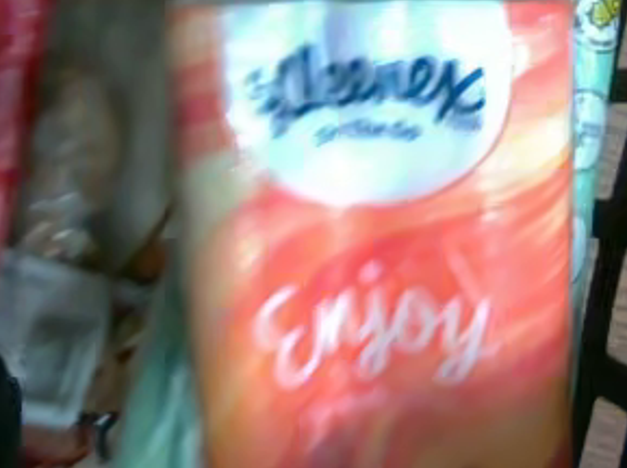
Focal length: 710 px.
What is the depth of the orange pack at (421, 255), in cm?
9.1
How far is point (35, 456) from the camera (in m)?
0.177
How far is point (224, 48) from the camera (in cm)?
8.0
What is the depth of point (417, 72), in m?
0.086
